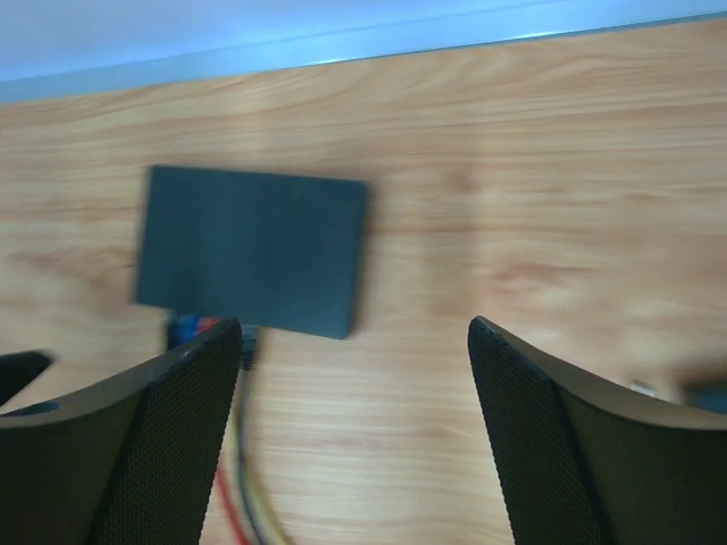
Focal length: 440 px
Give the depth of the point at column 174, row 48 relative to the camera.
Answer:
327 mm
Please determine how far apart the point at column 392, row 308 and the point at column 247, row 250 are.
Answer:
103 mm
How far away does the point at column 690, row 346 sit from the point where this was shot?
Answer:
252 mm
